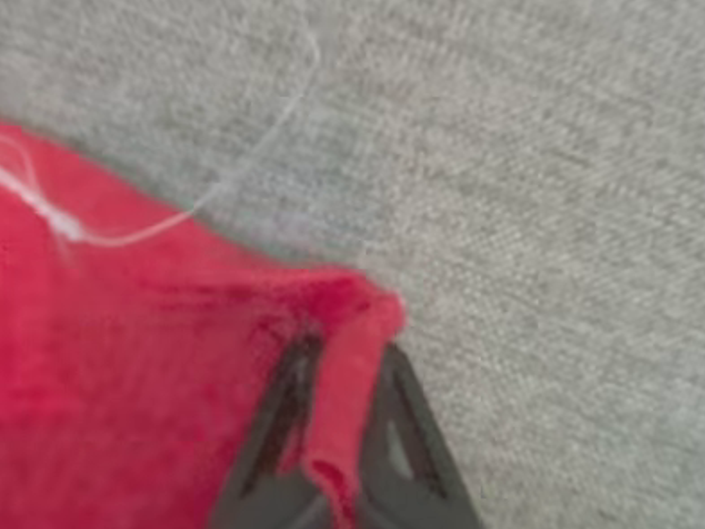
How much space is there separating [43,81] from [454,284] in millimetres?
51

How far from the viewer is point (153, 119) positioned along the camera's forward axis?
9.7 cm

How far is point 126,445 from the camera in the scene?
9.6 centimetres

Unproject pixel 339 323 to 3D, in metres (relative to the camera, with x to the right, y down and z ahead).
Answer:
(-0.001, 0.007, 0.098)

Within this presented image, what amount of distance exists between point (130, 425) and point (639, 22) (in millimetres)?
73

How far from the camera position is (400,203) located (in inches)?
3.94

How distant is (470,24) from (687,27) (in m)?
0.025

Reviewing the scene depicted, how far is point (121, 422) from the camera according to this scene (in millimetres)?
96

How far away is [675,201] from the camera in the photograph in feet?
0.337

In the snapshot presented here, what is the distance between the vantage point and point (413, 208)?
100mm

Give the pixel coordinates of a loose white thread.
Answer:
[65, 223]

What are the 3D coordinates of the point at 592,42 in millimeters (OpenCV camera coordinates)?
(27, -25, 102)

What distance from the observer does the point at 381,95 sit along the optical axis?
10.0cm

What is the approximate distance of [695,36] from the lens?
10.3 centimetres

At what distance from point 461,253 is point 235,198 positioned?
0.086 ft
